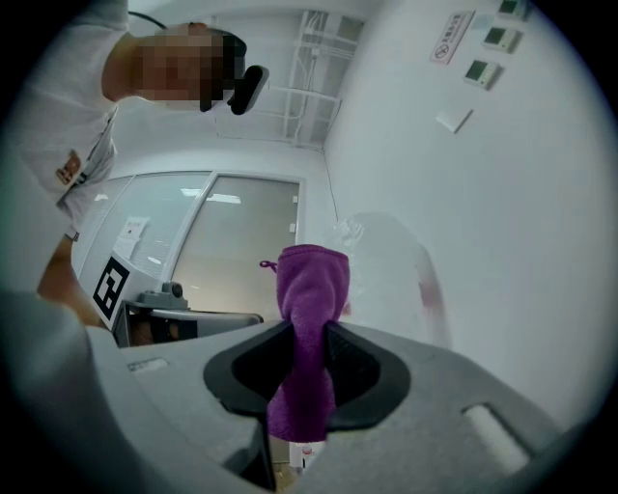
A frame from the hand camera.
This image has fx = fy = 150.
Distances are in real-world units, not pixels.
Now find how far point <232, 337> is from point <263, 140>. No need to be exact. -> Just about 2.5 meters.
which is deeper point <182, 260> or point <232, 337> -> Point <182, 260>, it's more distant.
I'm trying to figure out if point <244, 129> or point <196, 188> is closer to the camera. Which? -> Point <196, 188> sits closer.
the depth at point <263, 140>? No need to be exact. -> 1.8 meters or so.
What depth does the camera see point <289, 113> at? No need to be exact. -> 1.6 meters.
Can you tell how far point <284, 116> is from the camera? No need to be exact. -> Point <284, 116> sits about 1.6 meters away.
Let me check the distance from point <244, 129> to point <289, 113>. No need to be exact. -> Somewhere around 0.7 meters.
